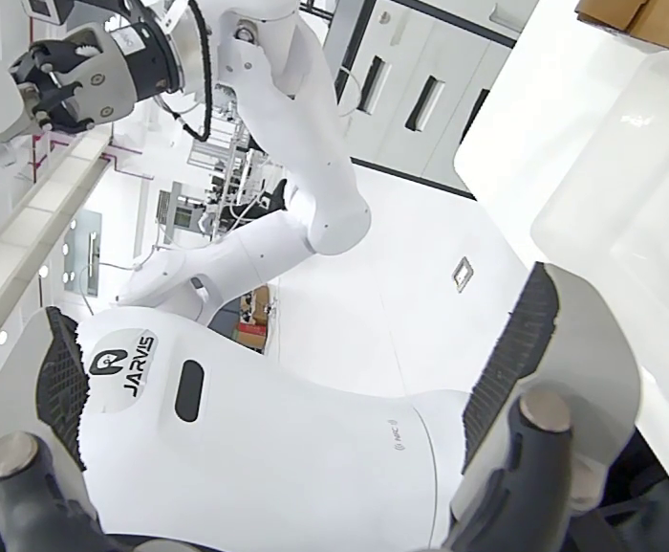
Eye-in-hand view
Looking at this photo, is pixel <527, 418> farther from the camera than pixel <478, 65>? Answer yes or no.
No.
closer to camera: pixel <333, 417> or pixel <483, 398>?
Pixel <483, 398>.
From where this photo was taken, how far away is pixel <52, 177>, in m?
5.447 metres.
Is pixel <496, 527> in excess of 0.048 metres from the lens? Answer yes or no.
Yes.
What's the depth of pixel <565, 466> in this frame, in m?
0.070 metres.
